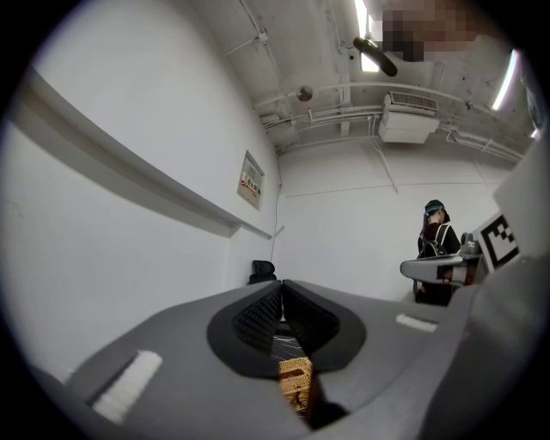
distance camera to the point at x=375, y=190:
4.9 ft.
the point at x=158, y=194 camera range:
1.9 ft.
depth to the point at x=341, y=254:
4.7 ft.
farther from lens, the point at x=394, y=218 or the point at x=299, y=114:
The point at x=299, y=114.
